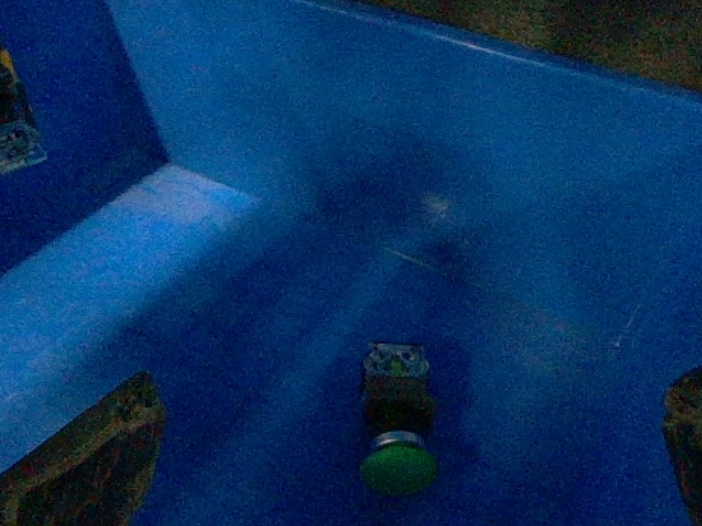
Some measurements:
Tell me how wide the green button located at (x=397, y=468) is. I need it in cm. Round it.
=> 4 cm
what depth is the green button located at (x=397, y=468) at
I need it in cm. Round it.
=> 30 cm
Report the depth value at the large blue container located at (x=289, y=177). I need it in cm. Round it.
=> 45 cm
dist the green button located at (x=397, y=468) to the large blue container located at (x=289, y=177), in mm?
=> 236 mm
